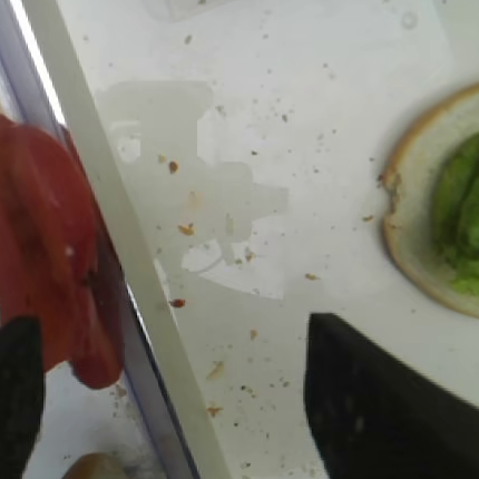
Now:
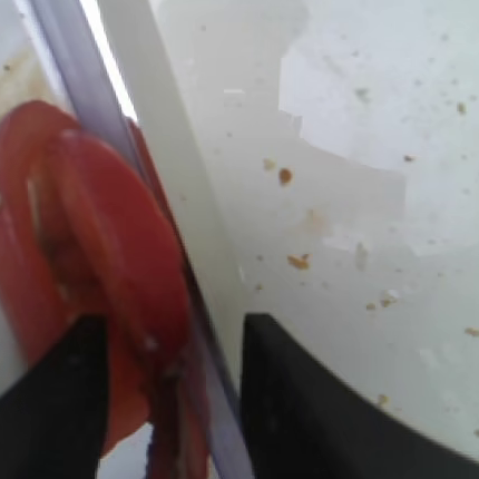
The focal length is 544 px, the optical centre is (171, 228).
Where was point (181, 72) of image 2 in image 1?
[96, 94]
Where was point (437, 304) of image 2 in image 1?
[283, 256]
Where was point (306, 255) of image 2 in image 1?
[191, 224]
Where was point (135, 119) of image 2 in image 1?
[64, 124]
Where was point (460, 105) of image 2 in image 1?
[284, 115]
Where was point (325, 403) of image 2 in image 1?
on the gripper
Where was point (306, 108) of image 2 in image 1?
[184, 119]
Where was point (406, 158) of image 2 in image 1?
[252, 152]
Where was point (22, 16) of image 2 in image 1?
out of view
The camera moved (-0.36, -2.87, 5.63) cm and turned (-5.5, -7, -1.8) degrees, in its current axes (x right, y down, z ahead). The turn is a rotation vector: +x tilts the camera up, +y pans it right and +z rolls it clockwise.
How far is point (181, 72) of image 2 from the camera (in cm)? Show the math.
In image 1: (96, 94)
Lens distortion: small
With the camera's turn undone = (96, 94) rotated by (5.5, 7, 1.8) degrees = (167, 37)
Disparity in y = 37 - 72 = -35 px
Pixels from centre = 37 - 228 = -191 px
Depth = (focal length · move down - pixels from centre · move ahead) / disparity = (544 · (-2.87) - (-191) · 5.63) / (-35) = (-1561.28 - (-1075.33)) / (-35) = -485.95 / (-35) = 13.9 cm
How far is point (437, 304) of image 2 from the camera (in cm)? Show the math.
In image 1: (283, 256)
Lens distortion: small
With the camera's turn undone = (283, 256) rotated by (5.5, 7, 1.8) degrees = (354, 208)
Disparity in y = 208 - 304 = -96 px
Pixels from centre = 208 - 228 = -20 px
Depth = (focal length · move down - pixels from centre · move ahead) / disparity = (544 · (-2.87) - (-20) · 5.63) / (-96) = (-1561.28 - (-112.6)) / (-96) = -1448.68 / (-96) = 15.1 cm
